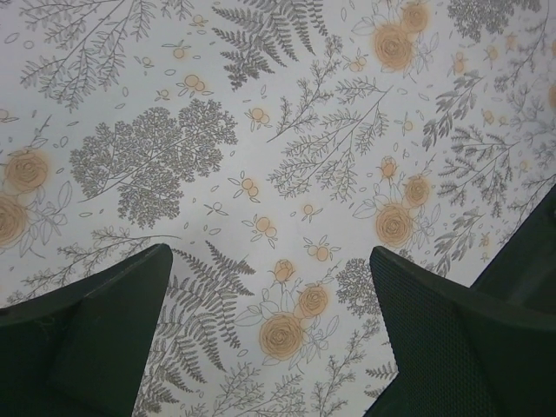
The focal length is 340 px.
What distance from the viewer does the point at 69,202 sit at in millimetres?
255

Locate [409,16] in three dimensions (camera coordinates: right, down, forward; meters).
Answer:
(0.136, -0.192, 0.331)

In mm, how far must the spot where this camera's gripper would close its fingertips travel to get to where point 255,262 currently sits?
144

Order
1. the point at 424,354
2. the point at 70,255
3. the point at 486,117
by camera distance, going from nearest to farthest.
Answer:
the point at 424,354 < the point at 70,255 < the point at 486,117

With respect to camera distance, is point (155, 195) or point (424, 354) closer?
point (424, 354)

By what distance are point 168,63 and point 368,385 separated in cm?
33.4

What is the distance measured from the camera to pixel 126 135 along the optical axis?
0.265 metres

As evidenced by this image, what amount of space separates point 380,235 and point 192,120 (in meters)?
0.199

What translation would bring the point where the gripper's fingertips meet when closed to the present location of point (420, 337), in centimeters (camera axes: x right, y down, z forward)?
(4.5, 1.9, -5.0)

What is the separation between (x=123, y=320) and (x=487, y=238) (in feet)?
1.209

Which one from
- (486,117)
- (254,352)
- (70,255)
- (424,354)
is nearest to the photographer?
(424,354)

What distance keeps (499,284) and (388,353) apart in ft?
0.478

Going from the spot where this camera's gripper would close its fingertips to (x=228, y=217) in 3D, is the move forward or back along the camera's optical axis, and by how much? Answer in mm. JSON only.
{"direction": "forward", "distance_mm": 136}

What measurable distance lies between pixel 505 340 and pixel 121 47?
30.0 centimetres

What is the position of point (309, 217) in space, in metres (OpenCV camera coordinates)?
(0.034, 0.005, 0.303)

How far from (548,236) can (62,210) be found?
481mm

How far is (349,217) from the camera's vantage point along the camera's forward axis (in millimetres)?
313

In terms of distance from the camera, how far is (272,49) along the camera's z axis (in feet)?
0.969

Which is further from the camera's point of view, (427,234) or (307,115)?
(427,234)

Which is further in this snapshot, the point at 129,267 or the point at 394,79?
the point at 394,79

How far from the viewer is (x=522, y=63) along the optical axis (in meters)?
0.367

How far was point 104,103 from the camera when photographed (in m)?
0.261

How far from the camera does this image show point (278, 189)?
11.65 inches

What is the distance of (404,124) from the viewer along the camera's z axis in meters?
0.329

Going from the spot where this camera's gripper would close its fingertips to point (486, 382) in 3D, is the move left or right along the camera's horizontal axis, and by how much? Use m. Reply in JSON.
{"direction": "right", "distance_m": 0.045}

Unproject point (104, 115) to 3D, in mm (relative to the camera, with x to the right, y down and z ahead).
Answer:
(-128, -75, 261)

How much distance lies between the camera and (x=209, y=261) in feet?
0.921
